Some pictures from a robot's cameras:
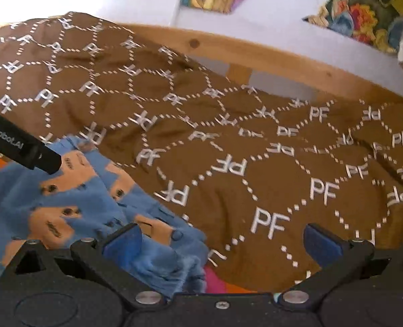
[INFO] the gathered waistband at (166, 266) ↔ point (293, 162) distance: 7.1 inches
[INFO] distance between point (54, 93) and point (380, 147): 18.3 inches
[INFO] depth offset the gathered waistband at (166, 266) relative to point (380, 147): -4.4 inches
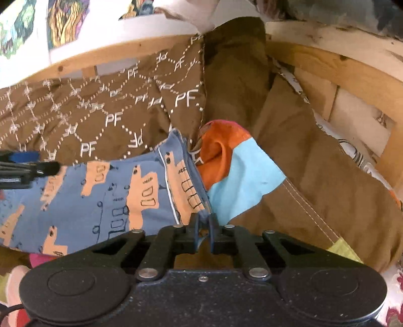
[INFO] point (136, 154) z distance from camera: 10.7 inches
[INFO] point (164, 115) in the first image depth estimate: 13.9 inches
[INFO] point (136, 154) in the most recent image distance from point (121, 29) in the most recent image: 19.5 inches
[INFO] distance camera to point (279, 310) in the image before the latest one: 2.0 inches
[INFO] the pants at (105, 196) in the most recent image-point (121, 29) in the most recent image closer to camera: The pants at (105, 196) in the most recent image
